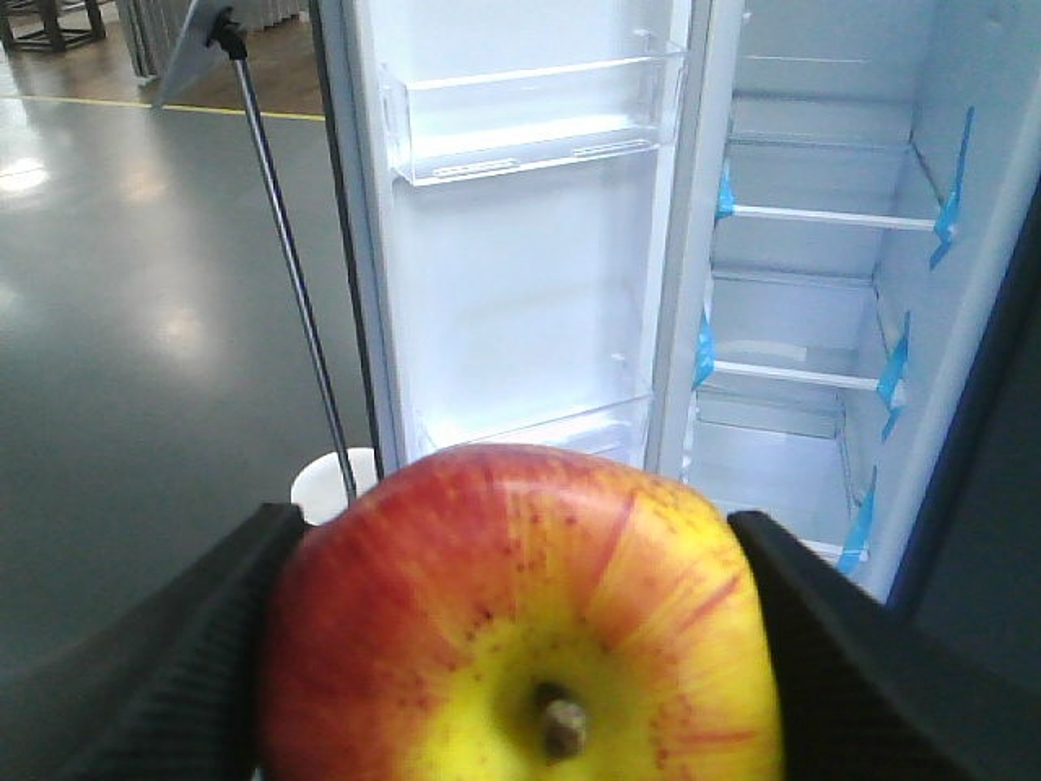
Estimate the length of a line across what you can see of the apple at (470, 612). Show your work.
Physical span ≈ 5.9 cm
Edges: (269, 612), (758, 612)
Apparent span = 758 - 269 = 489 px
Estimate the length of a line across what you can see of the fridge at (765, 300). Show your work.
Physical span ≈ 74.2 cm
Edges: (353, 300), (996, 300)
Apparent span = 996 - 353 = 643 px
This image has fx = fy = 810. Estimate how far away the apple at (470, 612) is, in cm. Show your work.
Depth = focal length × physical span / apparent span = 810 × 5.9 / 489 = 9.8 cm
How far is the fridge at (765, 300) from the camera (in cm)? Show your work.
Depth = focal length × physical span / apparent span = 810 × 74.2 / 643 = 93.5 cm
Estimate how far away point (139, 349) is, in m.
2.539
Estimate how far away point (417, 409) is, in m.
0.901
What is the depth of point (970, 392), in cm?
100.8
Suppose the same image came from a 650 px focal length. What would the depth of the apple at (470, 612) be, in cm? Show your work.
Depth = focal length × physical span / apparent span = 650 × 5.9 / 489 = 7.8 cm
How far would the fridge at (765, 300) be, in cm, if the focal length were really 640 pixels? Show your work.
Depth = focal length × physical span / apparent span = 640 × 74.2 / 643 = 73.9 cm
